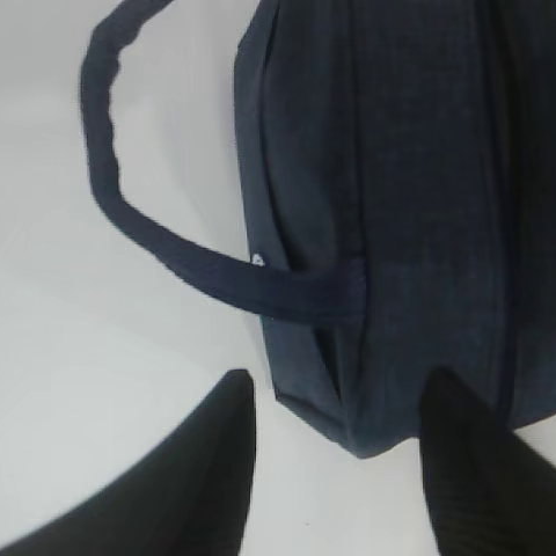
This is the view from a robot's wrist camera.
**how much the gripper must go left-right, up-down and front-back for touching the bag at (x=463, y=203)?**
The bag at (x=463, y=203) is 4.2 cm to the right, 2.2 cm up and 8.3 cm forward.

